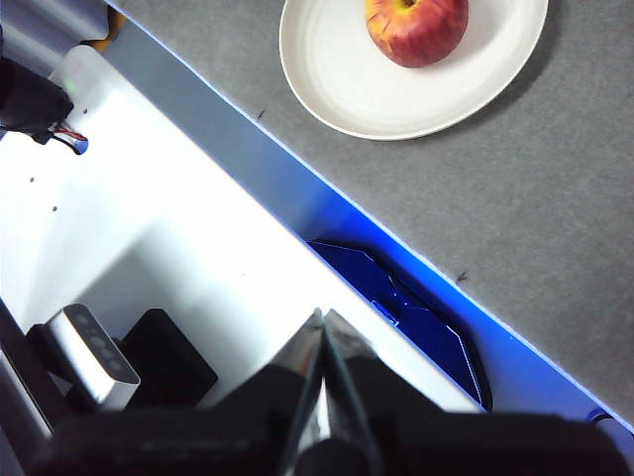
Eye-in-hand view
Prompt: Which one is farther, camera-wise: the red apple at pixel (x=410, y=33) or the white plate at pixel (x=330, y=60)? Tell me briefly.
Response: The white plate is further.

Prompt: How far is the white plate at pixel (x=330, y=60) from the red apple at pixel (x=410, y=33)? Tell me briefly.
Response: My estimate is 3 inches.

